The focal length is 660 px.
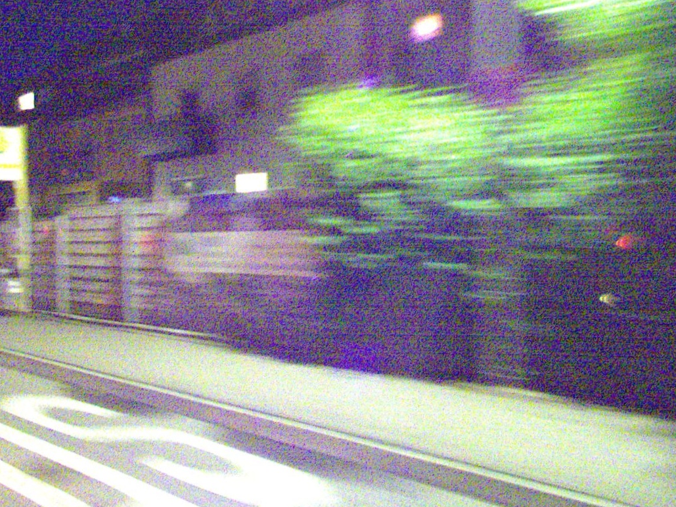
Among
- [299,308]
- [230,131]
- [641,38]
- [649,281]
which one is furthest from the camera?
[230,131]

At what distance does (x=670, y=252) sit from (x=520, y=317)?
132 centimetres

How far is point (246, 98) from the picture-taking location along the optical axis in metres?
20.3

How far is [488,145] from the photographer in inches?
237

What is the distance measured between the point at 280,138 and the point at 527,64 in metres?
13.6

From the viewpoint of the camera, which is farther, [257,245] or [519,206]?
[257,245]

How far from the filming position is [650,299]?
17.0 feet

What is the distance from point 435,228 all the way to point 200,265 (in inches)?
148

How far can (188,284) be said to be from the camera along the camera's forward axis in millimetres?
8974

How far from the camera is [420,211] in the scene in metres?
6.37

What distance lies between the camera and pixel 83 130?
2926cm

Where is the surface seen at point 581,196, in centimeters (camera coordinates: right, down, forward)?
(201, -46, 545)

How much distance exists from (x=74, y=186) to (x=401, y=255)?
79.9ft

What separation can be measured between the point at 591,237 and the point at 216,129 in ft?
54.8

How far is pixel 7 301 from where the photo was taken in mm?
11548

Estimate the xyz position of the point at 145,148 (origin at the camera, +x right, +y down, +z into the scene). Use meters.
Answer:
(-6.34, -3.36, 21.32)

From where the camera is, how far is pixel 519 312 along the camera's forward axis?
5.85m

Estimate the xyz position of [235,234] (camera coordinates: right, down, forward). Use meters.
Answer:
(-1.31, -0.24, 8.33)

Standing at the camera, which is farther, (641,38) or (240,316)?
(240,316)

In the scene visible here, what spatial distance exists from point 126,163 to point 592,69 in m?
17.9

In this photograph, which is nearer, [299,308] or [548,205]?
[548,205]

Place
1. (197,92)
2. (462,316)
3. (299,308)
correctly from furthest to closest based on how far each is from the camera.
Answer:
(197,92) > (299,308) > (462,316)

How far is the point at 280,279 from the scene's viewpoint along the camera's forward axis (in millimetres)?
7812
